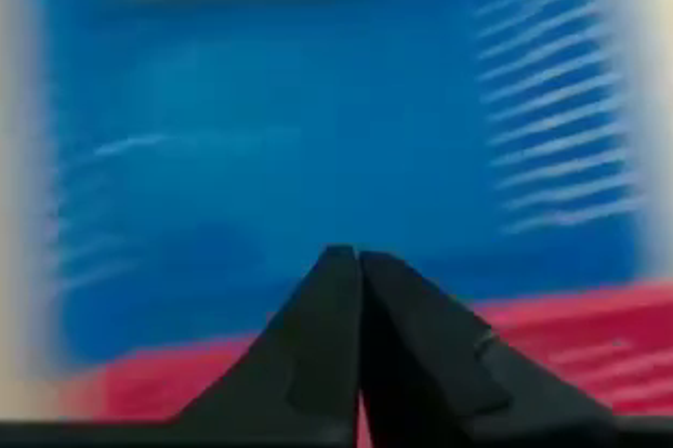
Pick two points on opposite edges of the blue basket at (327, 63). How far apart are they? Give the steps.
Physical span ≈ 19.4 cm
Opposite edges: (37, 135), (619, 49)
Span in pixels = √((619 - 37)² + (135 - 49)²) = 588 px
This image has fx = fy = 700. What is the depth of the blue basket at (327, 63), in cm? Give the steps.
Depth = focal length × physical span / span in pixels = 700 × 19.4 / 588 = 23.1 cm
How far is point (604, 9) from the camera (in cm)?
24.4
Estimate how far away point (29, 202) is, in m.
0.211
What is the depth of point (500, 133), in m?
0.230
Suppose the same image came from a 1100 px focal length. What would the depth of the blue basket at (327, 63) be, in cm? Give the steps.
Depth = focal length × physical span / span in pixels = 1100 × 19.4 / 588 = 36.3 cm
